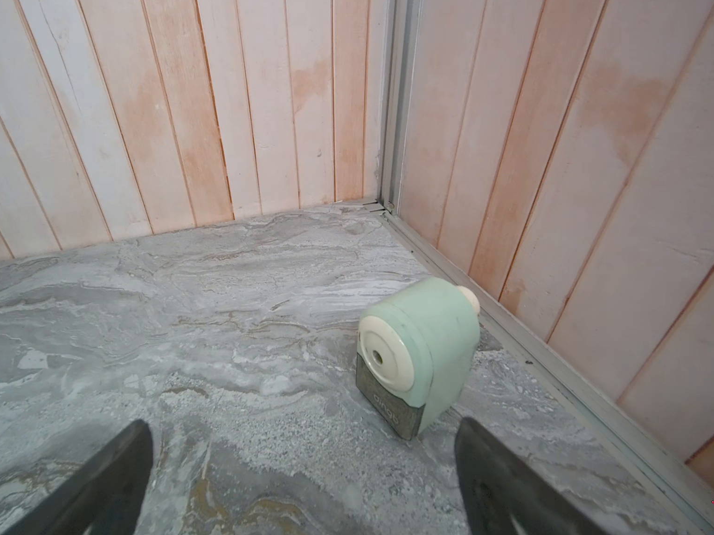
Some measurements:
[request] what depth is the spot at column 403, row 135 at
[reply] 51.4 centimeters.
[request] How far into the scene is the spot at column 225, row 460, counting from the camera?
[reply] 20.5 centimeters.
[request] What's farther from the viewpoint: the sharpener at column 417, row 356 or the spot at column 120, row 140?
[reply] The spot at column 120, row 140.
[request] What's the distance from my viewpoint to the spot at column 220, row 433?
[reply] 21.9 centimeters.
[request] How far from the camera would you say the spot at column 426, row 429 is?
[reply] 23.6 centimeters.
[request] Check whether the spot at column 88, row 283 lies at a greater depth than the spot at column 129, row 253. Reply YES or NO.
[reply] NO.
